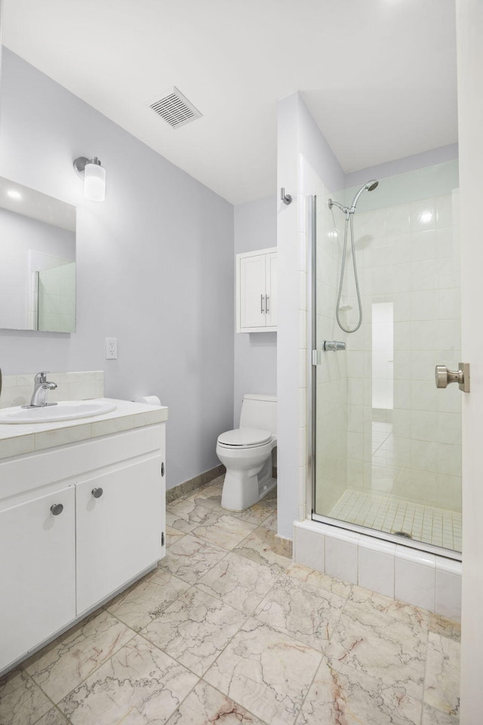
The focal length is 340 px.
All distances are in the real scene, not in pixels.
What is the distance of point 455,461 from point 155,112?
2.51 meters

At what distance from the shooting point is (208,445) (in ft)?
9.25

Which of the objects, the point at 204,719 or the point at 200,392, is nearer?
the point at 204,719

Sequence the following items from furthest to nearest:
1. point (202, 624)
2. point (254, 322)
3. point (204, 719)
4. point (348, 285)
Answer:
point (254, 322), point (348, 285), point (202, 624), point (204, 719)

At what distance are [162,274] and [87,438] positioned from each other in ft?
4.66

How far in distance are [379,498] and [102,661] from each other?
1452 millimetres

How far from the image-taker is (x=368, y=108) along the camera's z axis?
193 cm

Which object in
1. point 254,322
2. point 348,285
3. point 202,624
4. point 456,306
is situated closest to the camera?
point 202,624

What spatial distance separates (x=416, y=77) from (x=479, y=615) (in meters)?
2.25

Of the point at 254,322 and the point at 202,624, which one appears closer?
the point at 202,624

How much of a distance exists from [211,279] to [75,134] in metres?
1.31

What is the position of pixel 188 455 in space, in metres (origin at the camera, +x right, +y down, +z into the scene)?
(-0.41, 0.71, 2.61)

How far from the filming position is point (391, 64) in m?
1.65

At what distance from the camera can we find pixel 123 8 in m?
1.38

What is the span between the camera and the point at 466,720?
2.14ft

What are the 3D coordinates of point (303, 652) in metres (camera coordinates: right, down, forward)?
(0.23, 1.05, 1.23)

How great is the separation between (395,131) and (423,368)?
1.52m

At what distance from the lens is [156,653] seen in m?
1.22

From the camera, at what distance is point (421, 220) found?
177cm

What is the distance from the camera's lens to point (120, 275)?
2.08 m

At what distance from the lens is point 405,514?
176cm

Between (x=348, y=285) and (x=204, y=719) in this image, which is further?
(x=348, y=285)

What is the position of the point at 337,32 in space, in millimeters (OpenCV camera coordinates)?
(421, -1445, 1488)
